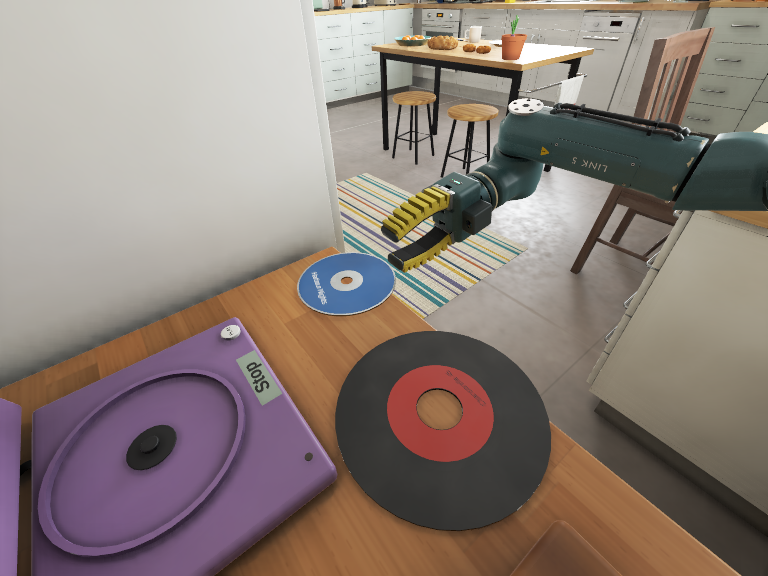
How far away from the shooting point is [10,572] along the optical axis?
7.76 inches

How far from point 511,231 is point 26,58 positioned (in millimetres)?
1991

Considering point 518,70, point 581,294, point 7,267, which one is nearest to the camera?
point 7,267

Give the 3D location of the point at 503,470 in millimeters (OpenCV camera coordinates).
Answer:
(87, 133, 256)

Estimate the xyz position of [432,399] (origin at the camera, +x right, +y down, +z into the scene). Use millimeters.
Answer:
(42, 96, 304)

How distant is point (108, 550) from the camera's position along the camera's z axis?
210mm

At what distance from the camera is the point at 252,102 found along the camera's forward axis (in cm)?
37.0

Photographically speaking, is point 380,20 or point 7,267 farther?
point 380,20

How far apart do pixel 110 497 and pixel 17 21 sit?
0.340m

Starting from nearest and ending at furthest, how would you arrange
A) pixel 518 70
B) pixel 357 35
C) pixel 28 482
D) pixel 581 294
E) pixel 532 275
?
pixel 28 482 → pixel 581 294 → pixel 532 275 → pixel 518 70 → pixel 357 35

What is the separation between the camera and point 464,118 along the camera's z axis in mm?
2150

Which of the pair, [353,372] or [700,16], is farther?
[700,16]

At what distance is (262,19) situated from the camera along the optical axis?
33.9cm

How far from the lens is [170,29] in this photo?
30.2 centimetres

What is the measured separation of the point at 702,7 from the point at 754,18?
0.317m

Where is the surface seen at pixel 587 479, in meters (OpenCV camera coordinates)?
(0.145, 0.136, 0.251)

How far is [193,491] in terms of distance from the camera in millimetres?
238

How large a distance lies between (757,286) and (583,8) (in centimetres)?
338.1

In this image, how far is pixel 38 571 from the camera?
207 mm

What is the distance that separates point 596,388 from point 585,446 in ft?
0.577

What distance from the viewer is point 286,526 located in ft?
0.774

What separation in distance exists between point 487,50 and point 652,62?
117.5cm

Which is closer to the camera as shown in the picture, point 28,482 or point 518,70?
point 28,482
